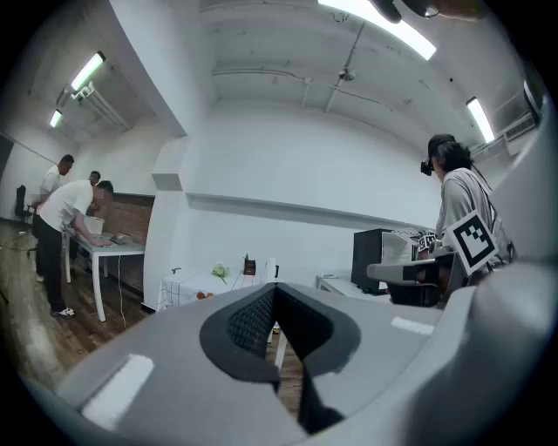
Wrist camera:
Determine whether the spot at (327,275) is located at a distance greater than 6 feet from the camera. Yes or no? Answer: no
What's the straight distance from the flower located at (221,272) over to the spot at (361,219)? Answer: 5.4 feet
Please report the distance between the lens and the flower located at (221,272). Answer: 2.9 feet
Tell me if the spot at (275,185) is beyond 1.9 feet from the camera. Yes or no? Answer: yes
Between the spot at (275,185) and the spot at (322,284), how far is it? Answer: 3.7 feet
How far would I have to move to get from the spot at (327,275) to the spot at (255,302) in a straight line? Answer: 4.8 feet
